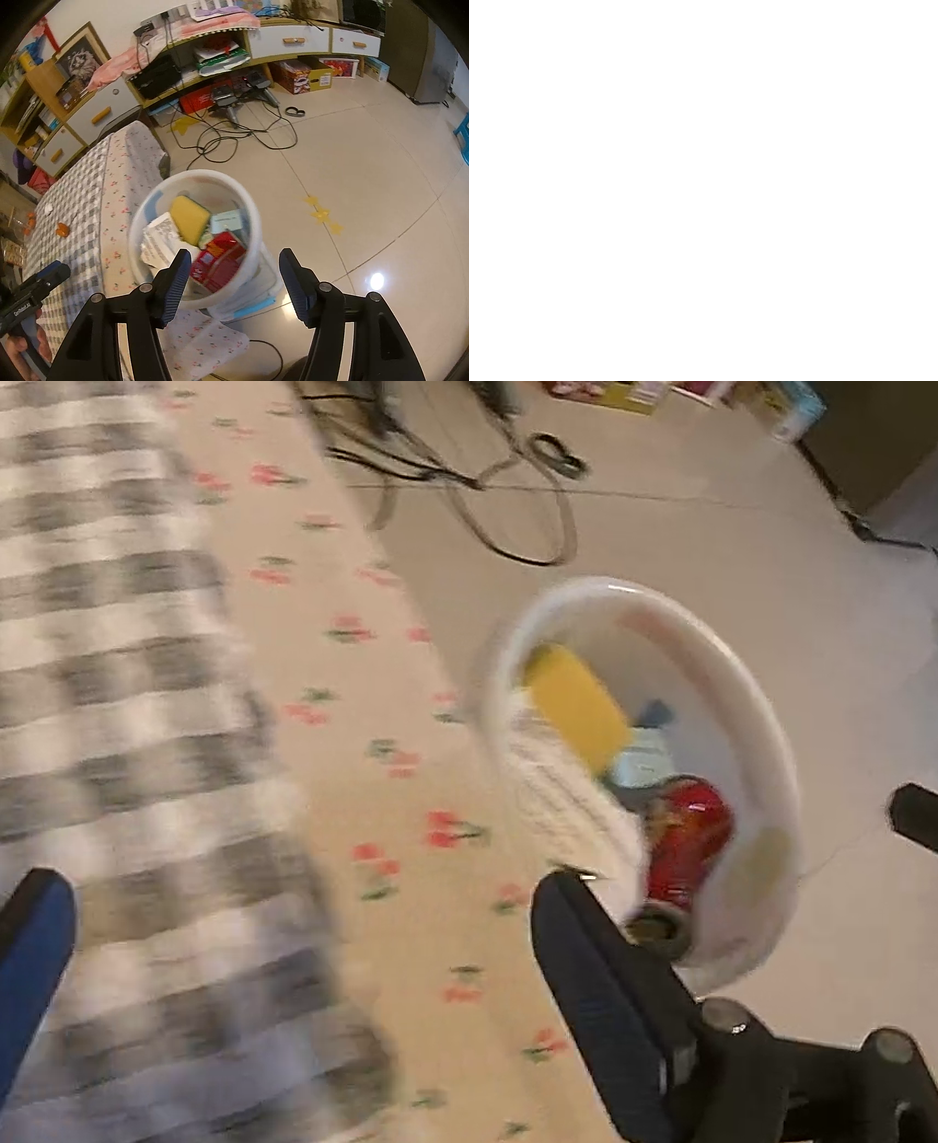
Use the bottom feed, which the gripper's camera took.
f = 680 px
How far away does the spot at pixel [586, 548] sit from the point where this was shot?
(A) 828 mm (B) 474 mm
A
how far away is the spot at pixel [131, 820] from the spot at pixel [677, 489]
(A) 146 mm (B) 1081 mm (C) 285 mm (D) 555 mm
B
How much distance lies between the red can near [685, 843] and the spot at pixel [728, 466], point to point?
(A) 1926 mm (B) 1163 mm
B
